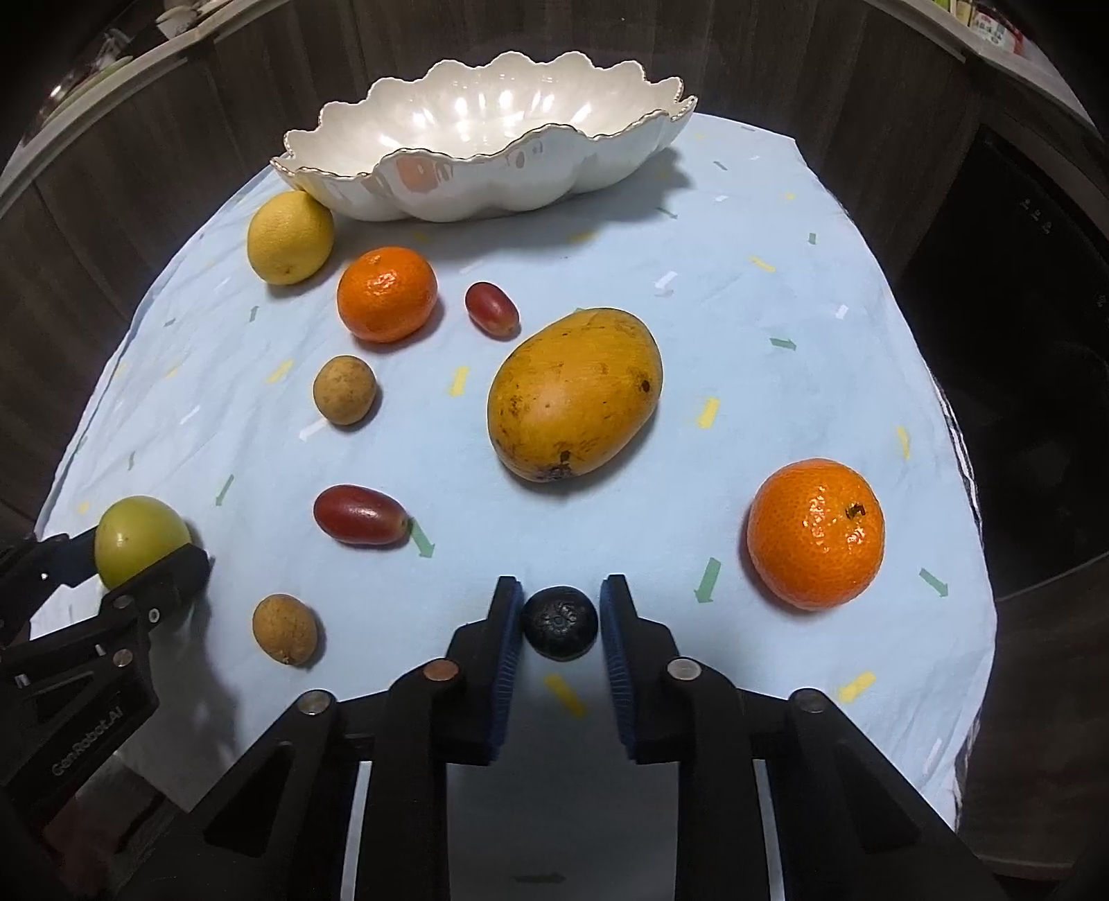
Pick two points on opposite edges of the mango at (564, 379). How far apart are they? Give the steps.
Actual size ≈ 4.6 cm
Opposite edges: (535, 334), (613, 456)
Size in pixels = √((613 - 535)² + (456 - 334)²) = 145 px
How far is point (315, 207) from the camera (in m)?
0.17
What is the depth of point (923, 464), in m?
0.14
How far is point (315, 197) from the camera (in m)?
0.16
